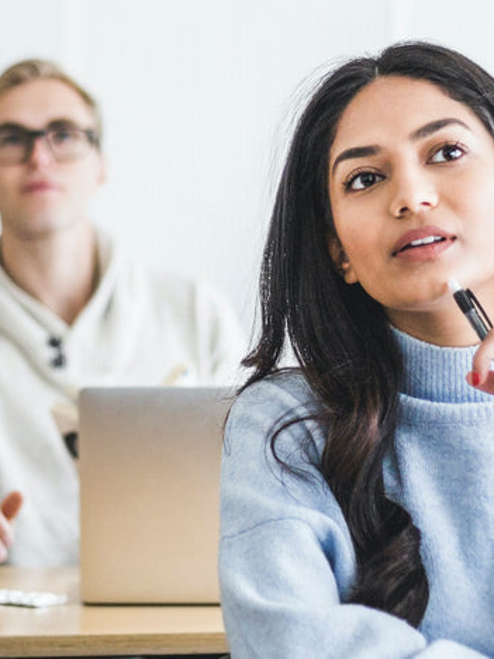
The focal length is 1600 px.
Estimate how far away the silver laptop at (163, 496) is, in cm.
209.6
